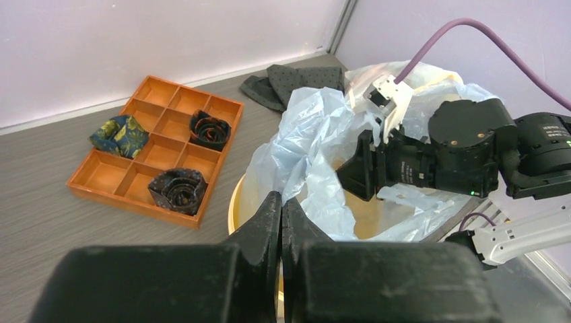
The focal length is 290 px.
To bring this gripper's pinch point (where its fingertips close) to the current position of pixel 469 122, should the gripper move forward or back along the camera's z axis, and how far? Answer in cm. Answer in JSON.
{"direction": "forward", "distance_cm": 11.8}

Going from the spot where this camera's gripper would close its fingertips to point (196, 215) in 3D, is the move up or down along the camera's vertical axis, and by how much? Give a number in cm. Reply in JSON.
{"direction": "down", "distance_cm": 8.7}

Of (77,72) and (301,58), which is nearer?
(77,72)

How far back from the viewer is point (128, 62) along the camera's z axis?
2.303 ft

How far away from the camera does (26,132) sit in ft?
2.113

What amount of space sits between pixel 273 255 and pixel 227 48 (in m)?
0.850

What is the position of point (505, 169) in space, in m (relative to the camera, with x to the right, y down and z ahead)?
(0.222, 0.007, 0.290)

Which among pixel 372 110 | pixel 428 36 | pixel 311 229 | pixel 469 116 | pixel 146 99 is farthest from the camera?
pixel 428 36

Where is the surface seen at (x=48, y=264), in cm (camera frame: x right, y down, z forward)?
(-42.3, 18.2, 51.5)

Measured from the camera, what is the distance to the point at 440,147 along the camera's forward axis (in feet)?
0.907

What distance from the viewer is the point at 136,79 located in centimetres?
74.8

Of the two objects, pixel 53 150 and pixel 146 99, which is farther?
pixel 146 99

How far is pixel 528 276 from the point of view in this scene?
0.727 metres

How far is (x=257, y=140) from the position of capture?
0.776 meters

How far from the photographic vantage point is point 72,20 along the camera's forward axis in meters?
0.569

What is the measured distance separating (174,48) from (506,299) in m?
1.017

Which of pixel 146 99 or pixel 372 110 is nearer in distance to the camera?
pixel 372 110

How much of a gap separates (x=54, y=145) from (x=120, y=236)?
275 millimetres

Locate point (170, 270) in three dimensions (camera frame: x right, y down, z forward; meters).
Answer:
(-0.013, 0.012, 0.033)

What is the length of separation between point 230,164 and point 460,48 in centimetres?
67.0

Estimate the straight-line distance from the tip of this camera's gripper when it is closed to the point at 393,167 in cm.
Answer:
25.5

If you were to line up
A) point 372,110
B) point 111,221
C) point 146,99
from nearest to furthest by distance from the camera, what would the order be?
point 372,110
point 111,221
point 146,99

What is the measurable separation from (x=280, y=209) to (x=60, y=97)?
2.559ft

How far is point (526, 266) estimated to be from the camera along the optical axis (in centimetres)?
74.3

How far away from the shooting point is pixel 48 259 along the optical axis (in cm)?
51.9

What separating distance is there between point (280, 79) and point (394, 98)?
0.559 m

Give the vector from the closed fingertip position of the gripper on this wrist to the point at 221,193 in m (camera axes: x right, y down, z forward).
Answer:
(-0.143, 0.052, 0.519)
